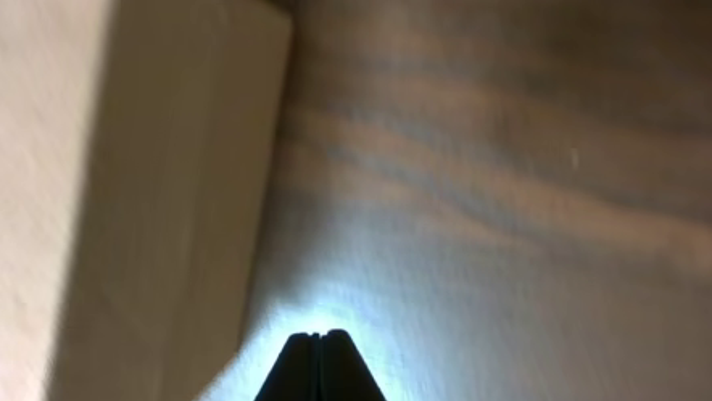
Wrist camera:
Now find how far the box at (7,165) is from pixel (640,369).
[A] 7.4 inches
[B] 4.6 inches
A
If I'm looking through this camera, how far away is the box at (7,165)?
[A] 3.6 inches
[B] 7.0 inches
A
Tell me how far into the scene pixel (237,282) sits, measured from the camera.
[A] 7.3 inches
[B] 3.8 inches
A
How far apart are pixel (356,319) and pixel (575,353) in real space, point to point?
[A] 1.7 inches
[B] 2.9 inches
B
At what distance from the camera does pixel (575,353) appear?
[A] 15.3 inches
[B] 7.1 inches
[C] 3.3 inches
B
